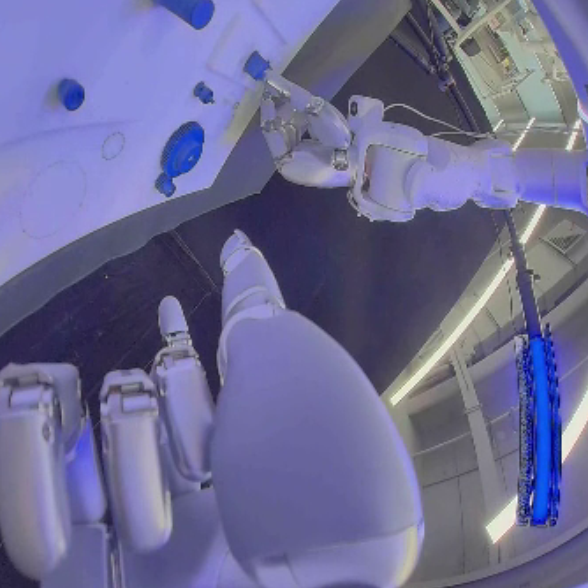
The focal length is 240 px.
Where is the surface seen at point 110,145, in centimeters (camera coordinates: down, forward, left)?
(-11.2, 15.2, 14.9)

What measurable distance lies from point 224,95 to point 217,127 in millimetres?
49

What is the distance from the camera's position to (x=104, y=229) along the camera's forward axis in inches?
8.48

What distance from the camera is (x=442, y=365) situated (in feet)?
8.226

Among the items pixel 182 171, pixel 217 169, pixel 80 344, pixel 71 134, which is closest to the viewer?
pixel 71 134

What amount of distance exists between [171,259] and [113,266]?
0.256m

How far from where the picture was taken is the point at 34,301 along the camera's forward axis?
150 millimetres

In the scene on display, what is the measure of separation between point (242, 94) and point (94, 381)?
700mm

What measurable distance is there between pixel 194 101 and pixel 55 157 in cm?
15.1

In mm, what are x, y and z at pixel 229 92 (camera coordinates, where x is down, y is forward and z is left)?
(-204, 255, 67)

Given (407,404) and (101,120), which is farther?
(407,404)

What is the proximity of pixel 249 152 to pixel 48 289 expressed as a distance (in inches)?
16.44

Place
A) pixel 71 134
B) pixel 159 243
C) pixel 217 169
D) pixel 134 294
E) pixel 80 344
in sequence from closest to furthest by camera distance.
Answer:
pixel 71 134 → pixel 217 169 → pixel 80 344 → pixel 134 294 → pixel 159 243

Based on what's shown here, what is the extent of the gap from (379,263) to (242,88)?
0.824 metres

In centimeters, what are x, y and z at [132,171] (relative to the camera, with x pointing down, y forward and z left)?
(-11.2, 20.2, 16.1)

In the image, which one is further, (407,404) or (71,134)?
(407,404)

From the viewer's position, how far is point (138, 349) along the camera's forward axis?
657mm

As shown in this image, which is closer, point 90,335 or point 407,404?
point 90,335

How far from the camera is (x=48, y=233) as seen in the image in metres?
0.134

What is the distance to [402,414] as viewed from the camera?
2.559m

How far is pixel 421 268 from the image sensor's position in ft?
3.203

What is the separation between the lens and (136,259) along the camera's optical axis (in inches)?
29.94

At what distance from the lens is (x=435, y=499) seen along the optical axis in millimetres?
1930
